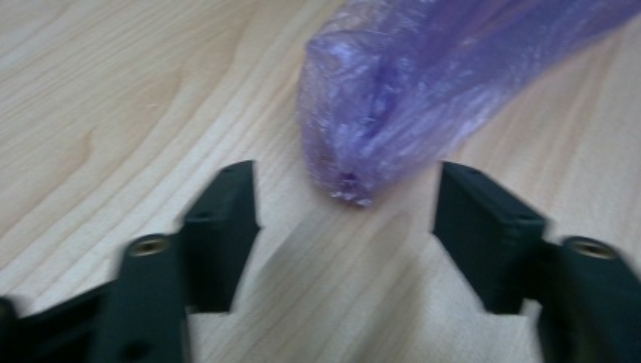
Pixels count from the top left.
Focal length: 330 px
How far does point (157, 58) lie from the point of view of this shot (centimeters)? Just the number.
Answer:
16.9
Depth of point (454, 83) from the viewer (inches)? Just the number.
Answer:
5.9
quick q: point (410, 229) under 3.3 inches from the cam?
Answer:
No
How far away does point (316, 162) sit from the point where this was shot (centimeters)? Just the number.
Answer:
12.8
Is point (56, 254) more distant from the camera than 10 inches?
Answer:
No
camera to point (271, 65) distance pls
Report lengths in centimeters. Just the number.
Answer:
16.6
